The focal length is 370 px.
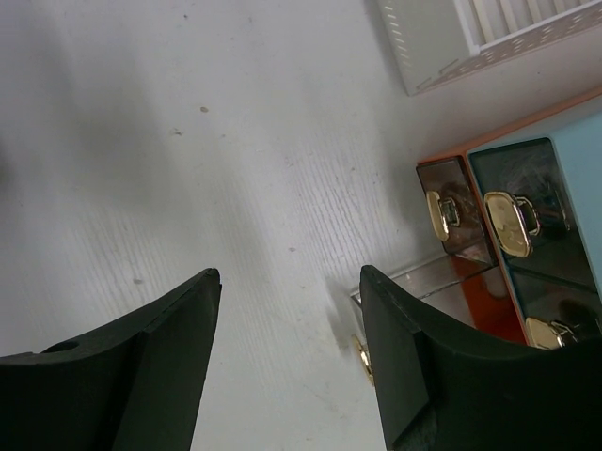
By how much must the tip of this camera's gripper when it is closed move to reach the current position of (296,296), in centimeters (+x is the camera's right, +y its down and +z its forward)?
(0.0, 3.7, 15.7)

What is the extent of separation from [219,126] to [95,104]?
0.092 meters

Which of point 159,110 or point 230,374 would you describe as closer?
point 159,110

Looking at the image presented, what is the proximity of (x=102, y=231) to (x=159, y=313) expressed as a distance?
0.221 metres

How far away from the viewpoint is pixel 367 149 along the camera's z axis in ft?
0.999

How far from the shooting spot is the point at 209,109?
28.6cm

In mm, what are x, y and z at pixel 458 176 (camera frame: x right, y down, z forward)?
(105, -35, 249)

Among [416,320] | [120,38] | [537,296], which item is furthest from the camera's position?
[120,38]

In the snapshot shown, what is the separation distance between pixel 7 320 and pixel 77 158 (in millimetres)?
134

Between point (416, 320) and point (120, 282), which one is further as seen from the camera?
point (120, 282)

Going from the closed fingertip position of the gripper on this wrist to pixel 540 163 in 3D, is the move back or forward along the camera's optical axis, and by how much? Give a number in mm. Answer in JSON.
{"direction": "forward", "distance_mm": 30}

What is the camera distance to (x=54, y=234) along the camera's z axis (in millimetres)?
278

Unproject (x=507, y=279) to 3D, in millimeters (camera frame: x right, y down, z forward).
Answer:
(136, 34, 245)

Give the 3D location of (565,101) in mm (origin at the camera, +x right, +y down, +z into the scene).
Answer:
(216, -104, 301)

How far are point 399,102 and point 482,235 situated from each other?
0.128m

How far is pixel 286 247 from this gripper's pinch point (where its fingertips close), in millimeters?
153

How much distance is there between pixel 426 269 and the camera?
31.8cm

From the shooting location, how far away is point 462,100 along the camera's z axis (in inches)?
12.24

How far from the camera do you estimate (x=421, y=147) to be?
1.017 ft

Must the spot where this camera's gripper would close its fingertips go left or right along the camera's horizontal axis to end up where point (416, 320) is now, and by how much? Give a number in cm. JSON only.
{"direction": "right", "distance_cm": 3.2}

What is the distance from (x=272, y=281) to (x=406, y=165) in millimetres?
147

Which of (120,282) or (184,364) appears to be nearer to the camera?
(184,364)

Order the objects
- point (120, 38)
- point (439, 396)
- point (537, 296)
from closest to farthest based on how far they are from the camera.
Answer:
point (439, 396) < point (537, 296) < point (120, 38)

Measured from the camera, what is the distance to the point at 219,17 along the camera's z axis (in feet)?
0.926

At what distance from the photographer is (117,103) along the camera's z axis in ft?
0.910

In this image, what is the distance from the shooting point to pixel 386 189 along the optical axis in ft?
1.014

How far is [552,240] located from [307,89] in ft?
0.658
